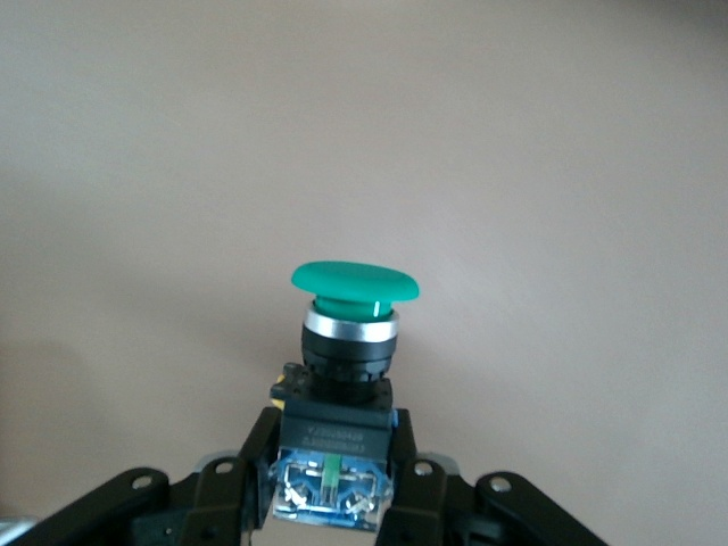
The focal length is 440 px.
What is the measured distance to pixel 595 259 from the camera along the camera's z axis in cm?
32.1

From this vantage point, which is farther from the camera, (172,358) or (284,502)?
(172,358)

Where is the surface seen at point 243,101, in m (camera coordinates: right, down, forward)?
(-0.096, -0.135, 0.342)

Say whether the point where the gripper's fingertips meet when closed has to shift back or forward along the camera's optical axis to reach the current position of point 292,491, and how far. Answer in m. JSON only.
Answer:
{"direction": "back", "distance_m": 0.036}

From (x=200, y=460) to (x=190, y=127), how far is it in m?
0.255

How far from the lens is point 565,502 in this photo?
12.37 inches

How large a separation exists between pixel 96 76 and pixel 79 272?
0.158m

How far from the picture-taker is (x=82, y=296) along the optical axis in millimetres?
342

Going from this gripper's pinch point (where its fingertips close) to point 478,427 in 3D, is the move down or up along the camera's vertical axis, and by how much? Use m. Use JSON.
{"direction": "down", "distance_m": 0.051}

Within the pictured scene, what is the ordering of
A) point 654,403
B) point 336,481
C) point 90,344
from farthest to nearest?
point 90,344 → point 654,403 → point 336,481

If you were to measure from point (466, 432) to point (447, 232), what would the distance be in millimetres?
148

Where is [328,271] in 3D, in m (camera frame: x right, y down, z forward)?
(-0.011, -0.001, 0.131)

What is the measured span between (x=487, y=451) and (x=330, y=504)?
0.226 metres

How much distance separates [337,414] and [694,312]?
31.2 centimetres

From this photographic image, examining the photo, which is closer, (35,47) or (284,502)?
(284,502)

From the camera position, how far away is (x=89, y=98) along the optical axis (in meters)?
0.350

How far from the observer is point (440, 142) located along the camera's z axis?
331 mm

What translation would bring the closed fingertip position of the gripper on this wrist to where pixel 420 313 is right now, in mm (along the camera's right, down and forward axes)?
(50, -31, 163)

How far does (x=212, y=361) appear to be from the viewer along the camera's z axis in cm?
33.4

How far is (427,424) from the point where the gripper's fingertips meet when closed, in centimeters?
17.5

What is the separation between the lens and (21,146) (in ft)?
1.152

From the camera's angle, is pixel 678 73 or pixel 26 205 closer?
pixel 678 73

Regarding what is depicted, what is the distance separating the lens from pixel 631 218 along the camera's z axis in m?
0.320

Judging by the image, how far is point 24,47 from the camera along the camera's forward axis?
1.165ft

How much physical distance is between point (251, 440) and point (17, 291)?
32.4cm

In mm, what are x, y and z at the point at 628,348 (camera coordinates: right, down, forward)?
(189, 54, 316)

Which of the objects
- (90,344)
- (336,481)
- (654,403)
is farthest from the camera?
(90,344)
